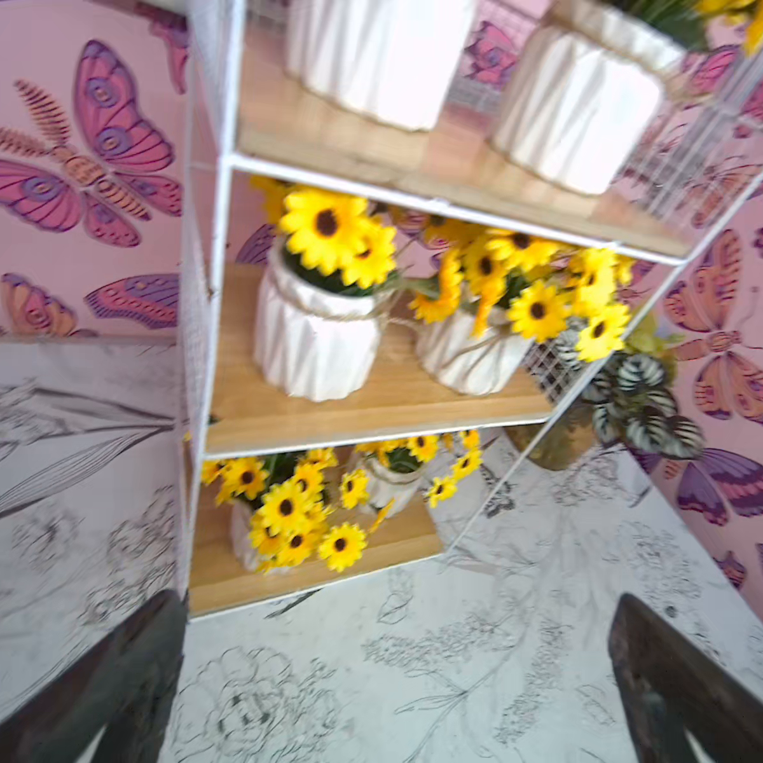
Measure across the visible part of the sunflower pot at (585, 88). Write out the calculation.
Real size ~ 8.3 cm
Edge pixels: (518, 62), (645, 127)
Apparent size = sqrt((645 - 518)**2 + (127 - 62)**2) = 143 px
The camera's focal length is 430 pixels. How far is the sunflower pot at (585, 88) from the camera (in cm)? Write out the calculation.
Distance = focal length * real size / apparent size = 430 * 8.3 / 143 = 25.0 cm
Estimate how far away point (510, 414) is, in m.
0.353
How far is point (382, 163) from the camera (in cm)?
17.4
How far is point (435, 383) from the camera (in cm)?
35.1
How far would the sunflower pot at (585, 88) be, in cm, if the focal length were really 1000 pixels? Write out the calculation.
Distance = focal length * real size / apparent size = 1000 * 8.3 / 143 = 58.0 cm
